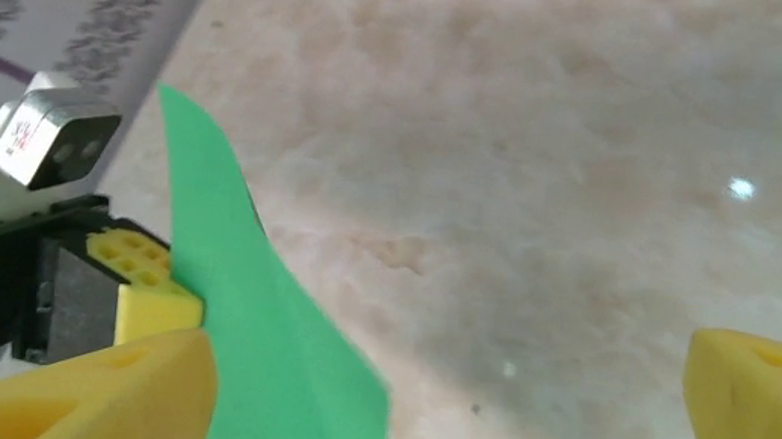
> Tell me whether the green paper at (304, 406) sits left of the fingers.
yes
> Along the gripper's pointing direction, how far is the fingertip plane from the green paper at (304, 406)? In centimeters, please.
10.5cm
